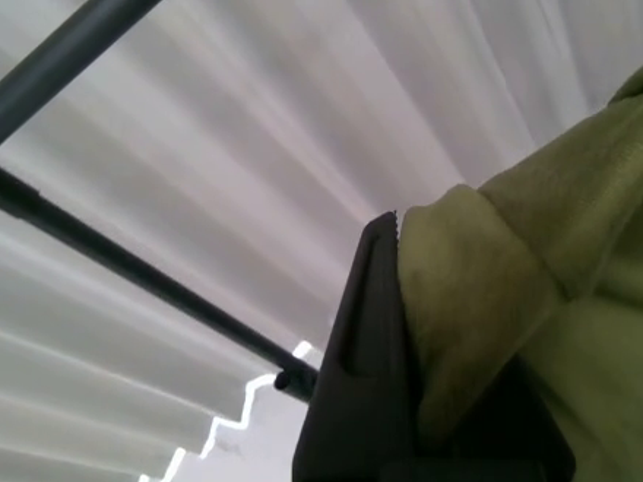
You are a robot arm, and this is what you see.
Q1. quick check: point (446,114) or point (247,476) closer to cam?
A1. point (446,114)

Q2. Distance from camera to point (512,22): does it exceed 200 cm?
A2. Nope.

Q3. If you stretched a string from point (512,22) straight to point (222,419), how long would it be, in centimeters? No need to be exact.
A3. 140

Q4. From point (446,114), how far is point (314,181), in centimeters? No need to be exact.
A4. 36

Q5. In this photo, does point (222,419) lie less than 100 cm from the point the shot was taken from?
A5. Nope.

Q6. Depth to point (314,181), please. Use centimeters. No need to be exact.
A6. 115

